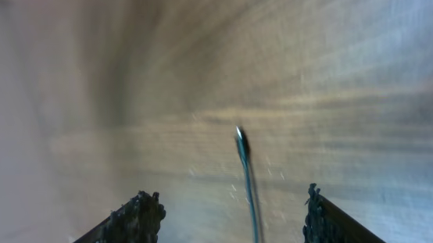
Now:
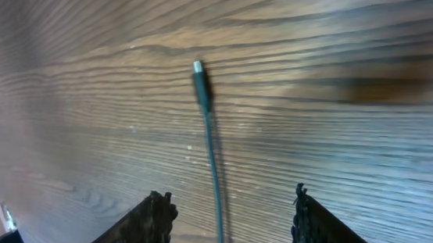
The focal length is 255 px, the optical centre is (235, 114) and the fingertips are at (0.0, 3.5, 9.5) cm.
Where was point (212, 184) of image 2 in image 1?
[250, 216]
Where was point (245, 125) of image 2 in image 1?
[272, 172]
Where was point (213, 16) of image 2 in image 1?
[248, 101]
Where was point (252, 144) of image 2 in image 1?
[278, 186]
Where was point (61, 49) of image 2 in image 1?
[143, 116]
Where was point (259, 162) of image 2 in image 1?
[284, 200]
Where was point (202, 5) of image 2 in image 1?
[241, 94]
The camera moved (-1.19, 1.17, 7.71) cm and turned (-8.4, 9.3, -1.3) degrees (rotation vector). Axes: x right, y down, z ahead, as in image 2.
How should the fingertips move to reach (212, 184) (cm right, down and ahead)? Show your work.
Same point in image 1: (250, 216)
Lens distortion: small
Corrected for the turn = (250, 216) rotated by (8.4, -9.3, 1.3) degrees = (207, 175)
Shift in y = 175 - 184 = -9 px, too small to triangulate
Depth by eye: about 19.5 cm
Right of the camera = (x - centre x) * depth / focal length = (212 - 235) * 19.5 / 255 = -1.8 cm
Down from the camera = (y - centre y) * depth / focal length = (184 - 114) * 19.5 / 255 = 5.4 cm
From the fingertips = (right, down, depth) - fingertips = (-1.8, 5.4, 19.5) - (0.0, 3.5, 9.5) = (-1.8, 1.9, 10.0) cm
Between the fingers? no
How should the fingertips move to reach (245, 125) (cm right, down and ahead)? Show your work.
Same point in image 1: (272, 172)
Lens distortion: small, but the shift is too small to rely on once the turn is undone
Depth by eye: about 16.0 cm
Right of the camera = (x - centre x) * depth / focal length = (245 - 235) * 16.0 / 255 = 0.6 cm
Down from the camera = (y - centre y) * depth / focal length = (125 - 114) * 16.0 / 255 = 0.7 cm
From the fingertips = (right, down, depth) - fingertips = (0.6, 0.7, 16.0) - (0.0, 3.5, 9.5) = (0.6, -2.8, 6.5) cm
Between the fingers? no
